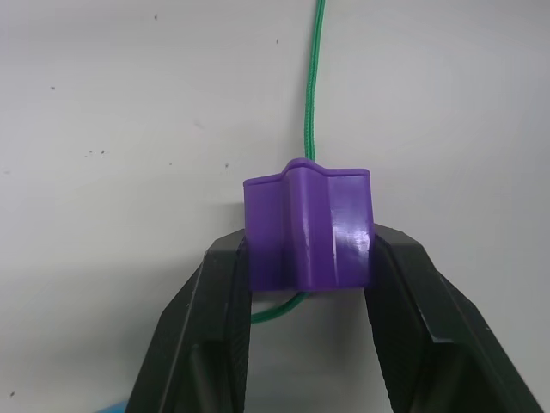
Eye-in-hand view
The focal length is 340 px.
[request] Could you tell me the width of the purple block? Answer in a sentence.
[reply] I'd estimate 1.3 inches.
